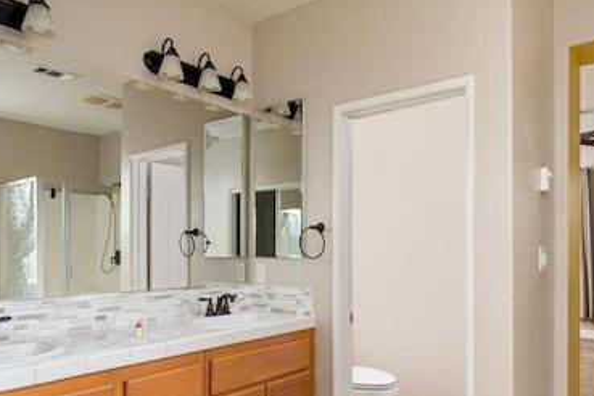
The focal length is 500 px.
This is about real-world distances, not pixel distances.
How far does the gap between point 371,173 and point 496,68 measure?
1.71 meters

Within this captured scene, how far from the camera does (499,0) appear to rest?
210 centimetres

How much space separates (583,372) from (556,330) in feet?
9.23

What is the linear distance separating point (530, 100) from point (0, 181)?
232cm

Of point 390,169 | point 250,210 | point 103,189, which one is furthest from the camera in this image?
point 390,169

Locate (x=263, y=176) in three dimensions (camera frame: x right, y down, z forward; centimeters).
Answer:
(-18, -12, 298)

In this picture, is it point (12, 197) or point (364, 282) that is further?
point (364, 282)

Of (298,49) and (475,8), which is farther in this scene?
(298,49)

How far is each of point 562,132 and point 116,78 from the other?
2.33 metres

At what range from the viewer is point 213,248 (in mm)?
2852

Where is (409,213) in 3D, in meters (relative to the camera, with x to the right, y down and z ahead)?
(0.81, 0.11, 3.46)

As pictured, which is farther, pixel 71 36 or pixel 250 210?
pixel 250 210

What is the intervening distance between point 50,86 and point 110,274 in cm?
88

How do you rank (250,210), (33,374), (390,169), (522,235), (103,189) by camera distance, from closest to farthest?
(33,374), (522,235), (103,189), (250,210), (390,169)

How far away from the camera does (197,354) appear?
2131 millimetres

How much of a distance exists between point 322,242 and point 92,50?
1.41 m

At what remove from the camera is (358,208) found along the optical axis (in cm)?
378

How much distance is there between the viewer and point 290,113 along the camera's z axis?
2892 mm

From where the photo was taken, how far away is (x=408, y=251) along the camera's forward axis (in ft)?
11.4

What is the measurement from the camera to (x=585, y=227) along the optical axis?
20.6 feet

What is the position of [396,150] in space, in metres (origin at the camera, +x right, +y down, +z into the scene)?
(0.74, -0.34, 3.58)

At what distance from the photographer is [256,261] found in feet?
9.81

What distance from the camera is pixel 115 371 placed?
187 centimetres
